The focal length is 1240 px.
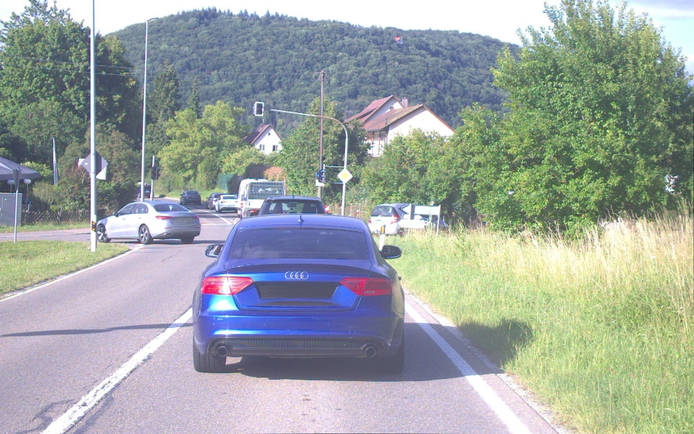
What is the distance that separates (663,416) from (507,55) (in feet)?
81.0

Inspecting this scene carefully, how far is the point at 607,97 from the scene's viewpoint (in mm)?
28923

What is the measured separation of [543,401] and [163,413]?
9.48 feet

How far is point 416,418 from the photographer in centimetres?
863

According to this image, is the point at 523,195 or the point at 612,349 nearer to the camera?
the point at 612,349

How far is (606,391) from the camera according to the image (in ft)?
29.5

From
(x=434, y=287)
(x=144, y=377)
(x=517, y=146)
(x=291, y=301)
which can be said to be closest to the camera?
(x=291, y=301)

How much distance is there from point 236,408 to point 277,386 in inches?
36.5

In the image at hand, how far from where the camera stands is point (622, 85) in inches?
1158

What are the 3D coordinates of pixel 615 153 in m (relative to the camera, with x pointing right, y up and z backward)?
(6.23, 1.35, -28.54)

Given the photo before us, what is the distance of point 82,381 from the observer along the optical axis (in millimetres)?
10180

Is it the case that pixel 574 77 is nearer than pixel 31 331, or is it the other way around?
pixel 31 331

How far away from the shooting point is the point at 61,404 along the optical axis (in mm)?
9133

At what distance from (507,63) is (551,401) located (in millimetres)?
21891

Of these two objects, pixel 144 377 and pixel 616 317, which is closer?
pixel 144 377

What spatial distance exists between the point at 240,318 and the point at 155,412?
121cm

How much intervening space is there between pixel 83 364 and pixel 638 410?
5.30 m

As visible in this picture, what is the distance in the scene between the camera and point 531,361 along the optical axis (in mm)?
10989

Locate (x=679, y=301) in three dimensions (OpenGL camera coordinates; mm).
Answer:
(3725, -978, -13779)

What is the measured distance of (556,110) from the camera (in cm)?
3000

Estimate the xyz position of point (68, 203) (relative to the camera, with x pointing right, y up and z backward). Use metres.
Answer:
(-14.93, 0.50, -66.94)

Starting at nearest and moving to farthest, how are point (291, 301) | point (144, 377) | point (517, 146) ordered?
point (291, 301), point (144, 377), point (517, 146)

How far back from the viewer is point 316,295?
385 inches
